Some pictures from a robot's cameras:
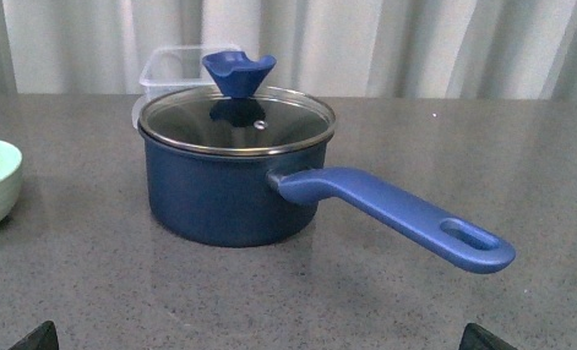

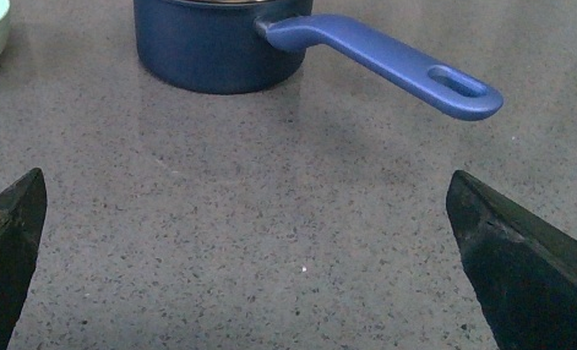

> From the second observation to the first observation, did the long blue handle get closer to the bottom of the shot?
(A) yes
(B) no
A
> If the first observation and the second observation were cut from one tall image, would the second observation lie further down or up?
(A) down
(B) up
A
